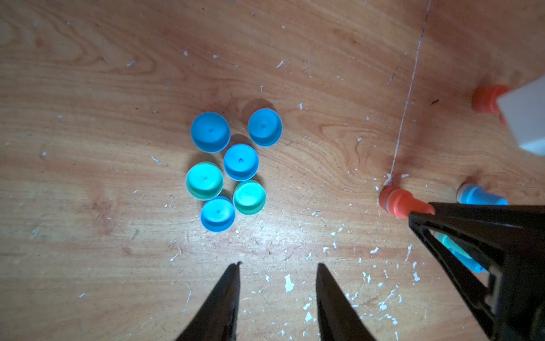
Q: Does moving the orange cap near (398, 201) a short way to the right in the image take it farther from the blue cap near (211, 130)?
A: yes
Q: Going to the orange cap near (398, 201) after the blue cap near (211, 130), would the gripper head right or left?
A: right
Q: Would a line sliding down from the top of the photo reach the blue cap near (211, 130) before the orange cap near (398, 201)?
A: yes
